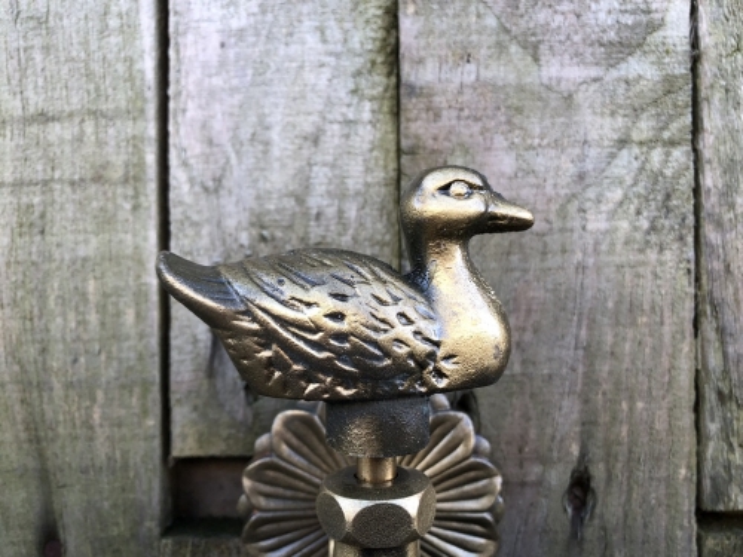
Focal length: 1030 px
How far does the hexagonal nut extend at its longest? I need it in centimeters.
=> 2.5 cm
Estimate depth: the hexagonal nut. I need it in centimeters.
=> 22.1 cm
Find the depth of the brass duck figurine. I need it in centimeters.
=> 21.5 cm
